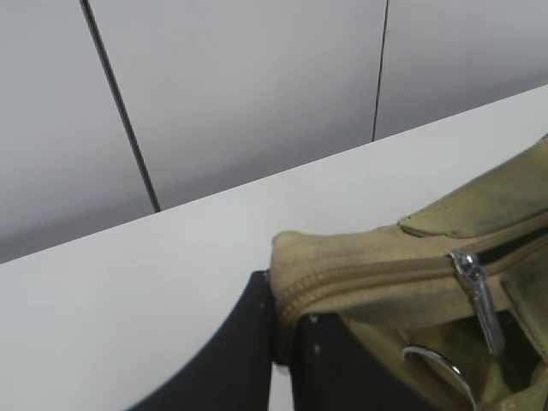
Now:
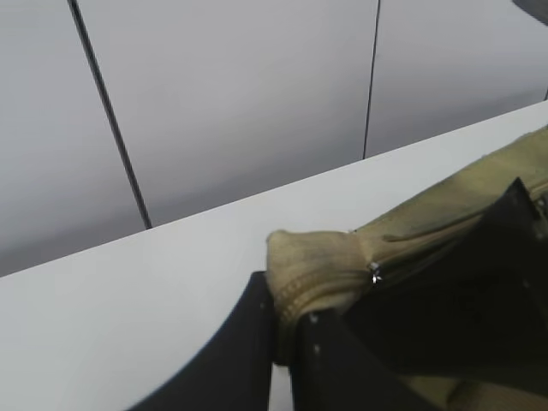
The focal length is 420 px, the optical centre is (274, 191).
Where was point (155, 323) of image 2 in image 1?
[166, 306]
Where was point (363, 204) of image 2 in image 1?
[371, 189]
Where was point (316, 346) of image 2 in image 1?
on the gripper
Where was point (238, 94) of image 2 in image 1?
[245, 79]
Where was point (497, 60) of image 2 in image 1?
[509, 41]
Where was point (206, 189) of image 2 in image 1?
[214, 175]
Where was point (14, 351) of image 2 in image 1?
[29, 333]
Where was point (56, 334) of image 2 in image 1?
[70, 316]
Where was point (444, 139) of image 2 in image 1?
[454, 122]
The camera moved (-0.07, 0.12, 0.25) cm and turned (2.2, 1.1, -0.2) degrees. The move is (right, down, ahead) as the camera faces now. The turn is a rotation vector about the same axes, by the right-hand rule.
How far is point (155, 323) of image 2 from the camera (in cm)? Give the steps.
Same point in image 1: (166, 306)
Lens distortion: small
Corrected for the turn = (166, 306) rotated by (-2.2, -1.1, 0.2) degrees = (156, 324)
Shift in x = 156 − 155 = 1 px, too small to triangulate
Depth ≈ 38.7 cm
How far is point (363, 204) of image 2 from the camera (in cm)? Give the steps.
Same point in image 1: (371, 189)
Lens distortion: small
Corrected for the turn = (371, 189) rotated by (-2.2, -1.1, 0.2) degrees = (363, 205)
Shift in y = 205 − 204 = 1 px, too small to triangulate
Depth ≈ 49.7 cm
